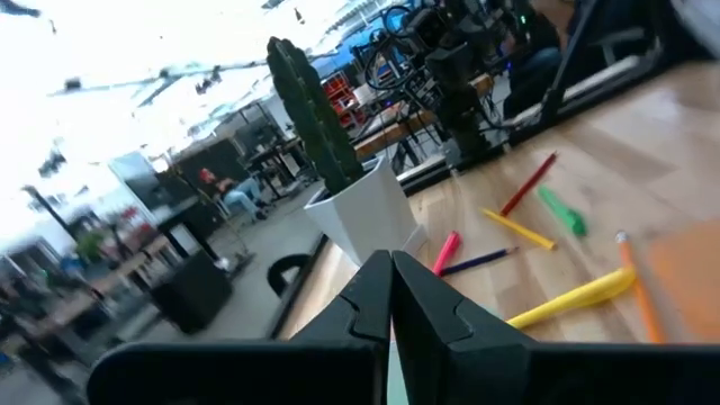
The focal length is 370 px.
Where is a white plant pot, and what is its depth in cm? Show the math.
Position in the image: (363, 217)
Edge pixels: (331, 239), (406, 199)
Apparent size = sqrt((406 - 331)^2 + (239 - 199)^2) = 85 px
Physical size: about 13.0 cm
Distance = focal length * physical size / apparent size = 370 * 13.0 / 85 = 56.6 cm
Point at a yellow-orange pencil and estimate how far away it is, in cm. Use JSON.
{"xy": [513, 225], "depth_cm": 45.7}
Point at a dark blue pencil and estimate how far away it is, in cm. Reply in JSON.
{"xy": [503, 252], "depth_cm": 42.3}
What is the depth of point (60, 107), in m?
4.351
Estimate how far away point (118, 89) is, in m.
4.820
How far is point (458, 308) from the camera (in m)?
0.069
